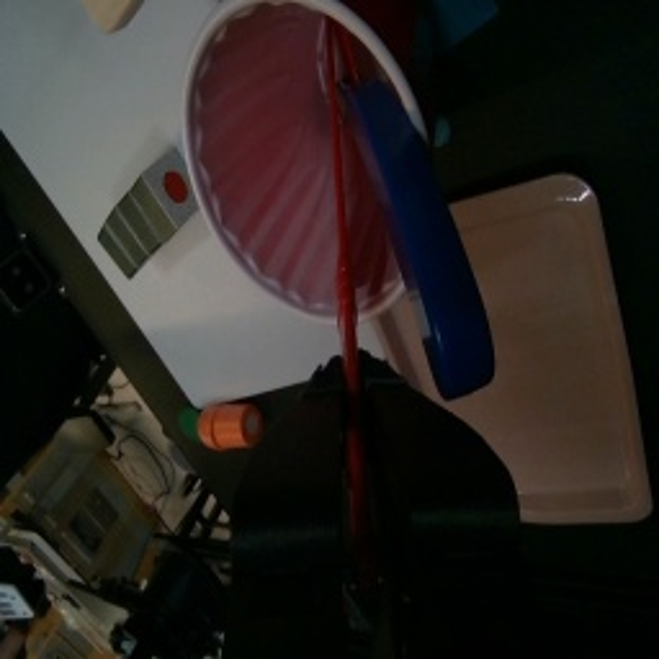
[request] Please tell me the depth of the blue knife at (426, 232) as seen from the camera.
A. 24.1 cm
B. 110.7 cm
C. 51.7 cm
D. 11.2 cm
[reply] D
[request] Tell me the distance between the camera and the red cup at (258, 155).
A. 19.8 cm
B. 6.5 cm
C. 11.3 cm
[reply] A
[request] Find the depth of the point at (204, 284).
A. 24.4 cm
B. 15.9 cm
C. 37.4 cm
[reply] C
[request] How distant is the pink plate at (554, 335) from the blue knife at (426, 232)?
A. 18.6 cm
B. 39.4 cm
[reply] A
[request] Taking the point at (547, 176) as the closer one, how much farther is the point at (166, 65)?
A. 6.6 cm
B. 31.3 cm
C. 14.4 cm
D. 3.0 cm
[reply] A
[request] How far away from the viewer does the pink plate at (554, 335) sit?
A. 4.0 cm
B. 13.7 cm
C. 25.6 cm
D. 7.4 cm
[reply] C
